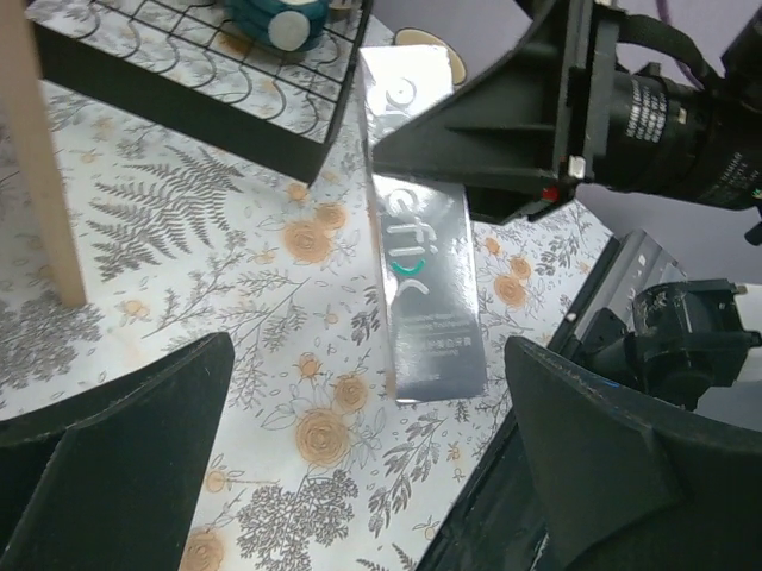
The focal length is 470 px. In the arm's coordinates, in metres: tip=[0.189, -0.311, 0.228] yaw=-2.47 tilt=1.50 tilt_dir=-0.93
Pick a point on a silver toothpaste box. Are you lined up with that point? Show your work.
Silver toothpaste box: at (422, 297)
Going straight down, the gripper lands at: (242, 481)
Error right in the image ≈ 0.038 m
Error up in the image ≈ 0.046 m
Image right, in the arm's axes = (cos(yaw), sin(yaw)) = (cos(-2.47), sin(-2.47)) = (-0.783, -0.622)
Image up, in the arm's axes = (-sin(yaw), cos(yaw)) = (0.622, -0.783)
Move = error right * image right + error up * image up = 0.038 * (-0.783, -0.622) + 0.046 * (0.622, -0.783) = (-0.001, -0.060) m
New position = tip + move = (0.189, -0.311) + (-0.001, -0.060) = (0.188, -0.371) m
Length of the move = sqrt((-0.001)^2 + (-0.060)^2) = 0.060 m
Lined up (within 0.02 m)? 0.060 >= 0.02, so no
